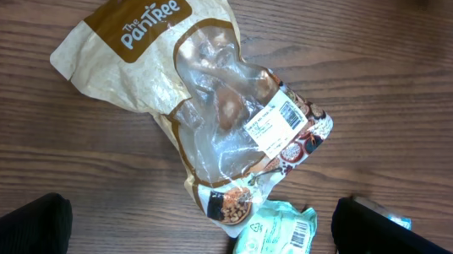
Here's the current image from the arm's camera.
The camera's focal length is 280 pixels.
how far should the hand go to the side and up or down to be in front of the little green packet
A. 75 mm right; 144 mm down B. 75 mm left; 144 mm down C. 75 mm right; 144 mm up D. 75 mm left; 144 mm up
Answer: A. 75 mm right; 144 mm down
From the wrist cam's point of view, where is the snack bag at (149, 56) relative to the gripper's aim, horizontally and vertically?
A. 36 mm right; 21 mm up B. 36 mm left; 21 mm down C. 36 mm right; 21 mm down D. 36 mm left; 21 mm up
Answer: D. 36 mm left; 21 mm up
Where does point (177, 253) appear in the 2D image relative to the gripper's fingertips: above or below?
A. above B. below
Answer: B. below
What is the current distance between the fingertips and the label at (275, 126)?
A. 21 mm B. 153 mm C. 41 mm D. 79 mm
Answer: B. 153 mm
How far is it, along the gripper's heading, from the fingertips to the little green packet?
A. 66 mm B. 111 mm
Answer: B. 111 mm
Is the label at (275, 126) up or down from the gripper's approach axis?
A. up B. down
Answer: B. down
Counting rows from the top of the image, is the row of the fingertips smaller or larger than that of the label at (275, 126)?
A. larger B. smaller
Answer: A. larger
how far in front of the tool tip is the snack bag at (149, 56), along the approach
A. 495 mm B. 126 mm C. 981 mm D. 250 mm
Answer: B. 126 mm
